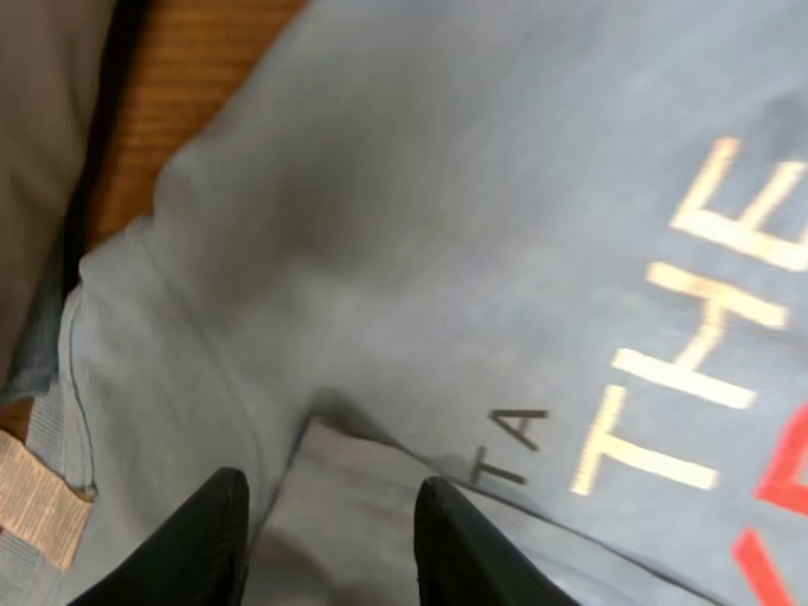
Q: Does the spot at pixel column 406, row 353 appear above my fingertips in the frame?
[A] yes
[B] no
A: A
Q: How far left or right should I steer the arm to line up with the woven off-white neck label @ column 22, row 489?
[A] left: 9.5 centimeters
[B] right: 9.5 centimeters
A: A
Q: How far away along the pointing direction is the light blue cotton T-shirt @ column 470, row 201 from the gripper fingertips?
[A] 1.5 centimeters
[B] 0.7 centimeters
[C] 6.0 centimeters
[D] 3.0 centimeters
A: C
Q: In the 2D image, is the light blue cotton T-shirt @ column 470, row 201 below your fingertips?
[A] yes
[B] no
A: B
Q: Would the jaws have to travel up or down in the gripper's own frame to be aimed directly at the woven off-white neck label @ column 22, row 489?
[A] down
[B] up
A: A
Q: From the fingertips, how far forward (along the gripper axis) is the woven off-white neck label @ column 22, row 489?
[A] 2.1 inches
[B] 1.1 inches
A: A
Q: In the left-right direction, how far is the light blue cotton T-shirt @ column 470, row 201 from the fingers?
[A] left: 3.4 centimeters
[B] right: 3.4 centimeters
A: B
